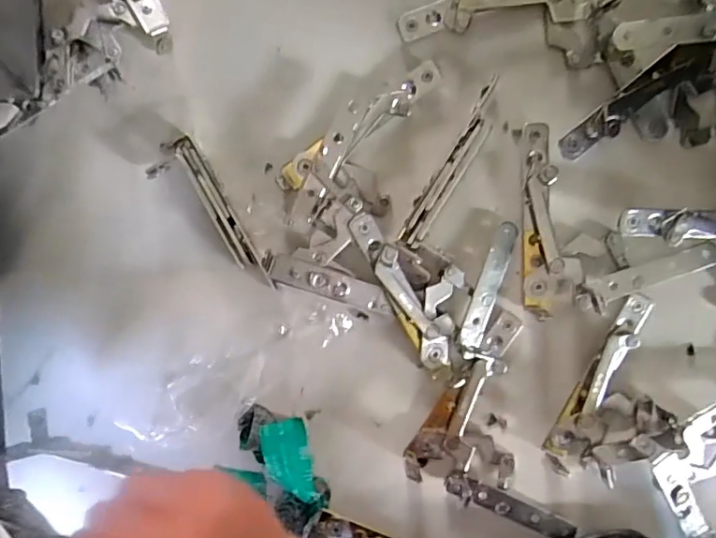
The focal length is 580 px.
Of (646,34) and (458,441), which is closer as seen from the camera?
(646,34)

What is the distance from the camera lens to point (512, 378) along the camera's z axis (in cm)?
46.9

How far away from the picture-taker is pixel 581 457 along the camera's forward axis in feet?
1.50

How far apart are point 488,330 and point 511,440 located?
9.4 cm

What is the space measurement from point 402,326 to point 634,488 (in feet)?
0.74

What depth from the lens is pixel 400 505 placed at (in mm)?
476

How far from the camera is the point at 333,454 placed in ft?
1.59

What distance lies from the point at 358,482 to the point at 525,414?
147 mm

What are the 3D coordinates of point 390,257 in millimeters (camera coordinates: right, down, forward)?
(24, -9, 435)

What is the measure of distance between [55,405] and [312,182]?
0.937 ft

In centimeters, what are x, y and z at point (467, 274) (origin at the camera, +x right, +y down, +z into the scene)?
(8.6, 0.4, 45.7)

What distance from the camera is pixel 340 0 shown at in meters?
0.45

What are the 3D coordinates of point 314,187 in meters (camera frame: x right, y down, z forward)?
(-0.032, -0.060, 0.435)

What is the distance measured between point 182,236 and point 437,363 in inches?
9.04

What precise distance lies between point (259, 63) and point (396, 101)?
0.11 m

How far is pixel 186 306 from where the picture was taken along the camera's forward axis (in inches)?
18.72

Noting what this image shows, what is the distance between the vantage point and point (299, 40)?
1.482ft

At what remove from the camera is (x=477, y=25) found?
1.448 ft

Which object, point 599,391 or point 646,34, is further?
point 599,391

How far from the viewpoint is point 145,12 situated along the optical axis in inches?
16.87

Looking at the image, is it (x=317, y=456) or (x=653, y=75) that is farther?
(x=317, y=456)
